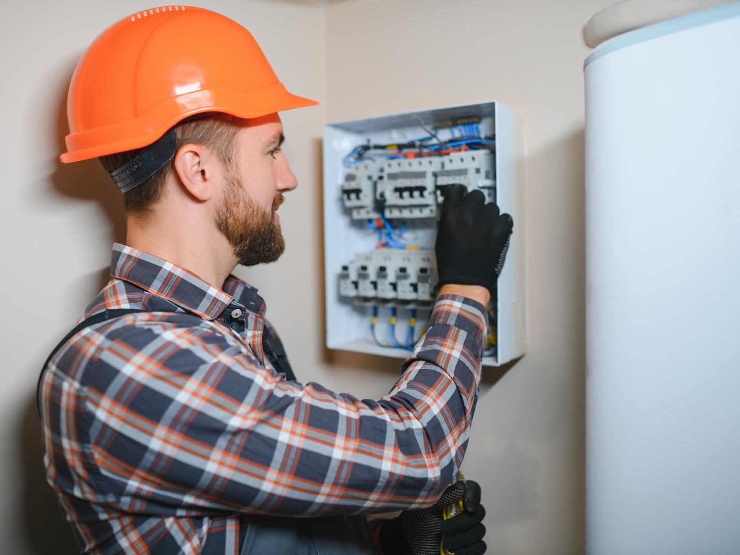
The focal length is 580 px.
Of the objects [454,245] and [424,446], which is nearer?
[424,446]

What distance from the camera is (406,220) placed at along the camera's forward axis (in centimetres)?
135

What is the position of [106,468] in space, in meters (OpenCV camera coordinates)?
(-0.31, 0.22, 0.67)

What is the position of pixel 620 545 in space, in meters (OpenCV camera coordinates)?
(0.35, 0.38, 0.82)

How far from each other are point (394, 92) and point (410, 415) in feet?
2.92

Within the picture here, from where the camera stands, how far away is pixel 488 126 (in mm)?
1223

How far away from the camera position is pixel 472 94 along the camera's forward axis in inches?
50.1

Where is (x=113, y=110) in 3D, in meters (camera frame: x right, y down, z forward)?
(-0.37, -0.24, 0.83)

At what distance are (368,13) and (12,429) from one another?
1176 millimetres

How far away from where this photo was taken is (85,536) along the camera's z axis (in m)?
0.74

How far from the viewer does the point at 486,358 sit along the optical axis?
1.18 metres

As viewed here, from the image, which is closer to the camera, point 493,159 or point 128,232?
point 128,232

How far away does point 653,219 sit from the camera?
2.45 ft

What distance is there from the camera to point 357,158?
55.0 inches

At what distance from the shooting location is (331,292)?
1.40 meters

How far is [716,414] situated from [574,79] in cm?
69

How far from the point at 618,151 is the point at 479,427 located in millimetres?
767

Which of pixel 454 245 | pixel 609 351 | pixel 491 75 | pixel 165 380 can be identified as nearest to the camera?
pixel 165 380

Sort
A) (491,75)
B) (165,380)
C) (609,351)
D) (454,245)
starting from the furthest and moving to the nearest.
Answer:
(491,75)
(454,245)
(609,351)
(165,380)

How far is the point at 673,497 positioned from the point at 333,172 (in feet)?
3.13

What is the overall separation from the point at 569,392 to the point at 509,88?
2.12ft

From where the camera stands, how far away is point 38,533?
0.95 meters

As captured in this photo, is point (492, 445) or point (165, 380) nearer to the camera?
point (165, 380)
